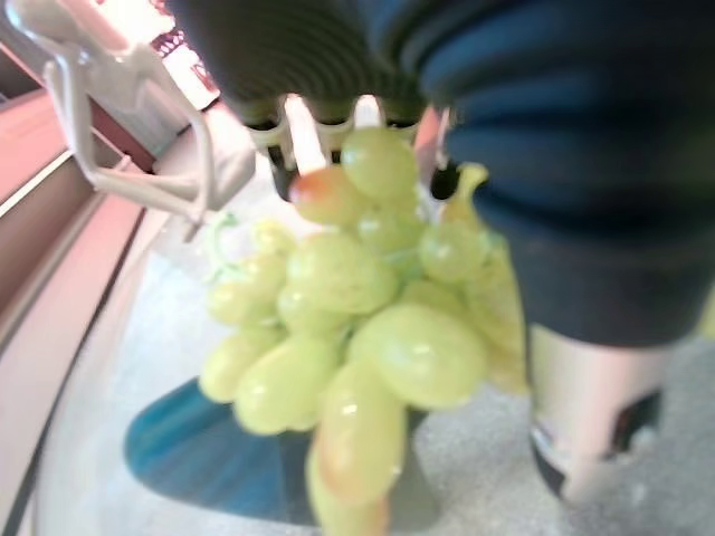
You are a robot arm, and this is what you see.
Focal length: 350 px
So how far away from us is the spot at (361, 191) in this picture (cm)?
I'd say 10.6 cm.
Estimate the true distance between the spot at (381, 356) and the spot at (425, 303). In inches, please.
It's about 0.9 in.
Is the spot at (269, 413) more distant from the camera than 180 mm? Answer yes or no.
No
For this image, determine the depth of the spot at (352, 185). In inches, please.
About 4.2 in.
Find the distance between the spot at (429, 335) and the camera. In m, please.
Looks like 0.096 m.
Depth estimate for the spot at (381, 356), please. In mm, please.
It's about 99 mm away.
